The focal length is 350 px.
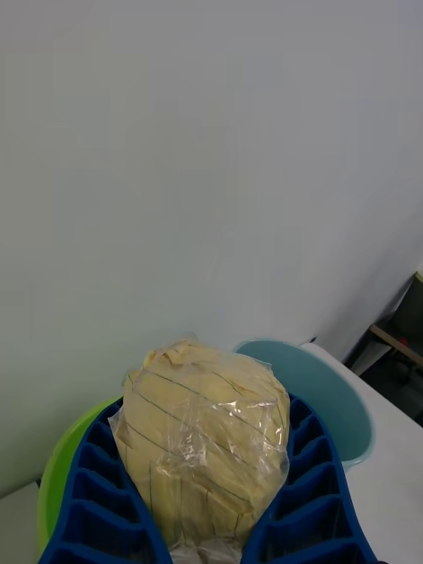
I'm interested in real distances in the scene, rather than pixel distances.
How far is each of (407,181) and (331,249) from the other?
0.24 m

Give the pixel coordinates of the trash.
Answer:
(206, 445)

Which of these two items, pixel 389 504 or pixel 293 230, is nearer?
pixel 293 230

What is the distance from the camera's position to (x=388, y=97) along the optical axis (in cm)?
48.4

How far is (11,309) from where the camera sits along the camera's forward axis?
10.60 inches

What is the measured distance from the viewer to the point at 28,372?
316 millimetres

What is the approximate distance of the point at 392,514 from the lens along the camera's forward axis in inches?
21.59

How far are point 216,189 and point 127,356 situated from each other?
213 millimetres

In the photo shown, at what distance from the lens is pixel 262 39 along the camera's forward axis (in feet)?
0.96

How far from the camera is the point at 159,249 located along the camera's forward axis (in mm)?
344

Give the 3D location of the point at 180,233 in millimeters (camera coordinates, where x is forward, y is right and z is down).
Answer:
(351, -31, -48)

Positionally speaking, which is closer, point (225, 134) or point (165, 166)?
point (165, 166)

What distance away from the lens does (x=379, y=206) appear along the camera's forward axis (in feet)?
2.29

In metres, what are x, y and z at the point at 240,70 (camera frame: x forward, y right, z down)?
(0.295, 0.024, -0.177)

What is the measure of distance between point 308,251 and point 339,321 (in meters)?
0.50

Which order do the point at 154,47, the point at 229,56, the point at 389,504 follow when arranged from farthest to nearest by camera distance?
the point at 389,504, the point at 229,56, the point at 154,47

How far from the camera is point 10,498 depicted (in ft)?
1.27

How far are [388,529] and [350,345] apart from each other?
86.6cm
